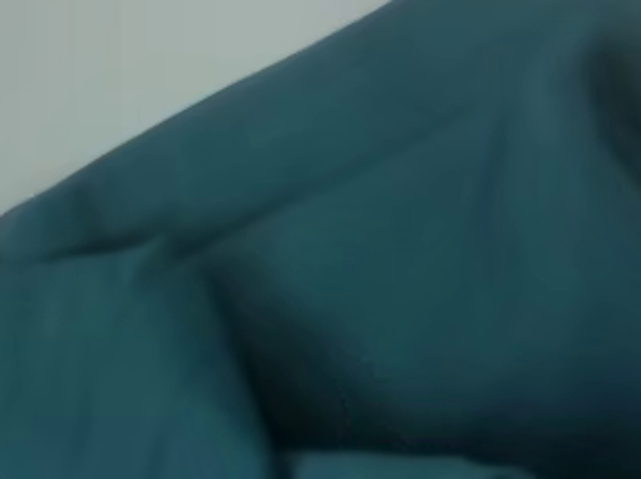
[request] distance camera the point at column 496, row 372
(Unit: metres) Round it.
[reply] The camera is 0.27m from the point at column 496, row 372.
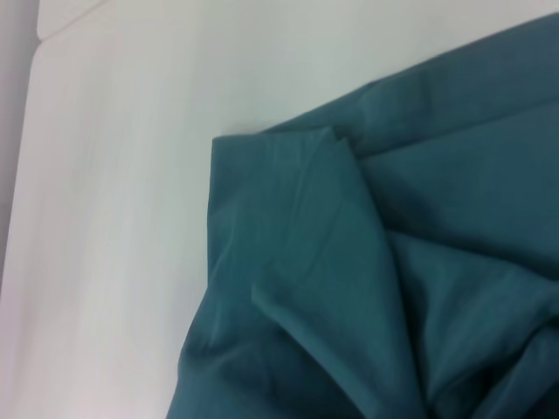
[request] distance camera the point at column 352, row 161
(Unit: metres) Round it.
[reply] The camera is 0.27m from the point at column 352, row 161.
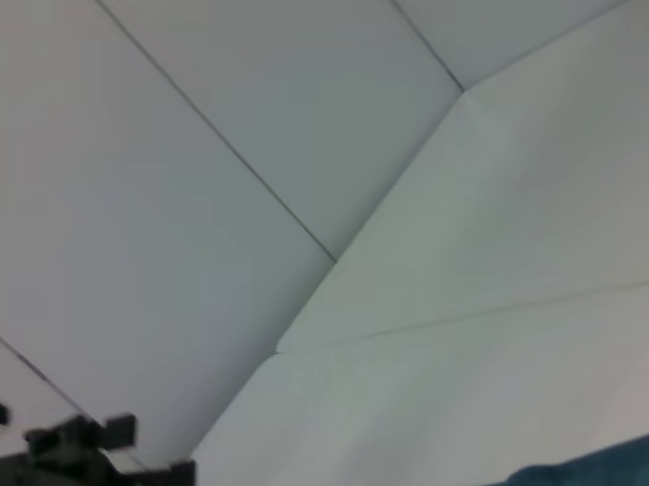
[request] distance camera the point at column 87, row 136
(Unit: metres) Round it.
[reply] The camera is 1.00m from the point at column 87, row 136.
